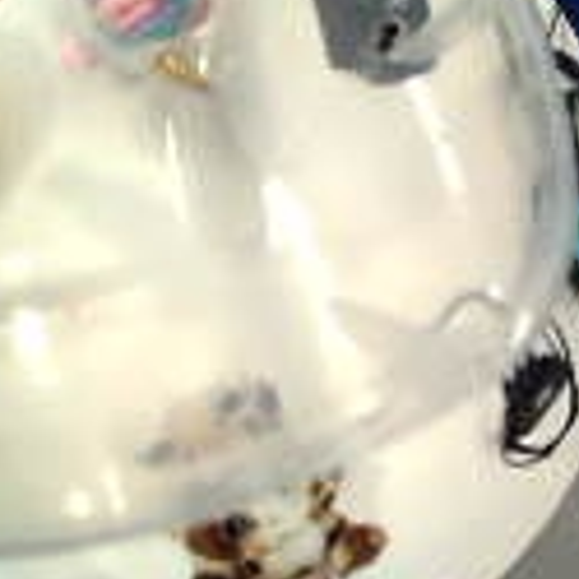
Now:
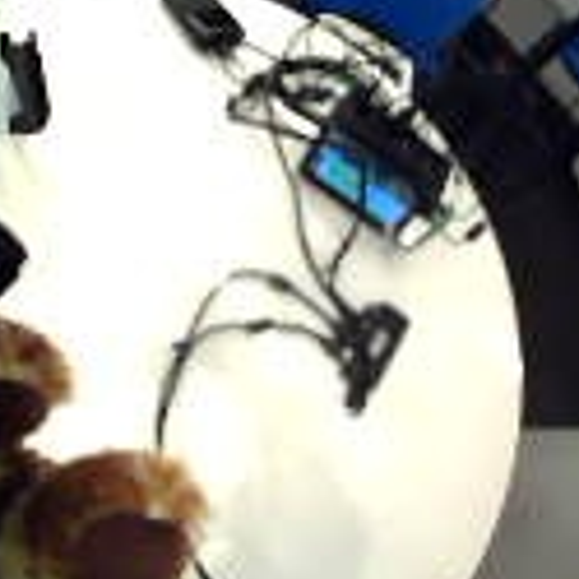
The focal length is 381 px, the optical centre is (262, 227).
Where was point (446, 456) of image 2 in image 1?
[533, 487]
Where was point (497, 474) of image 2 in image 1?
[548, 499]
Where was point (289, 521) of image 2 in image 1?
[419, 529]
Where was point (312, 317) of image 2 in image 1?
[508, 354]
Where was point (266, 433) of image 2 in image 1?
[439, 457]
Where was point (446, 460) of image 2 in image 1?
[532, 490]
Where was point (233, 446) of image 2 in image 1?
[410, 468]
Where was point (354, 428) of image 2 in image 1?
[495, 457]
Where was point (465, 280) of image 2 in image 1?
out of view
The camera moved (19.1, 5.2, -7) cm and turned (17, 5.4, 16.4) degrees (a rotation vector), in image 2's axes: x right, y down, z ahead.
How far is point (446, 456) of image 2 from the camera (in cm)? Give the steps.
Same point in image 1: (533, 487)
Lens distortion: too large to triangulate
Estimated depth ≈ 31.2 cm
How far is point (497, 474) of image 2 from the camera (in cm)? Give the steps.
Same point in image 1: (548, 499)
Lens distortion: too large to triangulate
Estimated depth ≈ 31.2 cm
